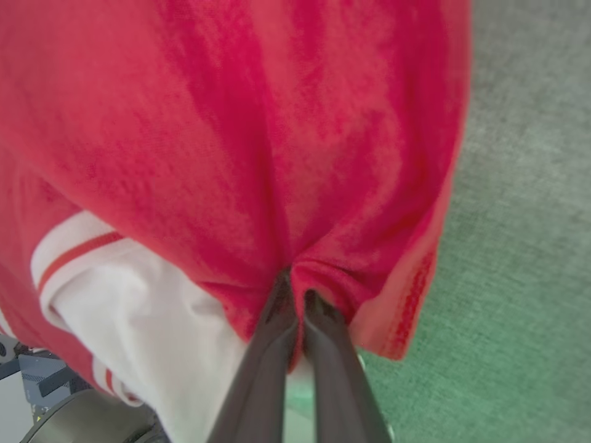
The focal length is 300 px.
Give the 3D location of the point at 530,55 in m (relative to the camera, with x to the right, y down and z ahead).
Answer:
(0.051, -0.036, 0.064)

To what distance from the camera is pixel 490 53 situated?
6.6 cm

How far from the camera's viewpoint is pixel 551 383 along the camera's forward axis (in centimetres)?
8.1

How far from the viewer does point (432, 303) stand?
0.086 metres

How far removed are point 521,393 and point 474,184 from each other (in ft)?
0.204

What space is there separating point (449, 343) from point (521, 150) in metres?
0.055

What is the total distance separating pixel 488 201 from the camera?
2.93 inches

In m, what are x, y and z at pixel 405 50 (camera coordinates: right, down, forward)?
(0.024, -0.037, 0.065)

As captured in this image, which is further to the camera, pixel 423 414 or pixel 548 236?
pixel 423 414

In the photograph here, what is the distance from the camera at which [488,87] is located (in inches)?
2.67

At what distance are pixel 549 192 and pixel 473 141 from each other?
0.021 m

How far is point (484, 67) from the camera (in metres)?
0.067

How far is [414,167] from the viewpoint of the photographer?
0.072 metres

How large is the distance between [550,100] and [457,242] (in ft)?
0.123

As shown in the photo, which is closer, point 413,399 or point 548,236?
point 548,236

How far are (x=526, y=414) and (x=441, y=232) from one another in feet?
0.199

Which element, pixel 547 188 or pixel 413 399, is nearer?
pixel 547 188

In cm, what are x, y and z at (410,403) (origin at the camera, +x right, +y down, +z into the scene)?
(3.6, 5.8, 9.6)

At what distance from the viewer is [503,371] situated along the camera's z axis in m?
0.085

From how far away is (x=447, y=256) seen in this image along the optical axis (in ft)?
0.263

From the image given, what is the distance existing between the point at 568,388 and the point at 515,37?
9.1cm
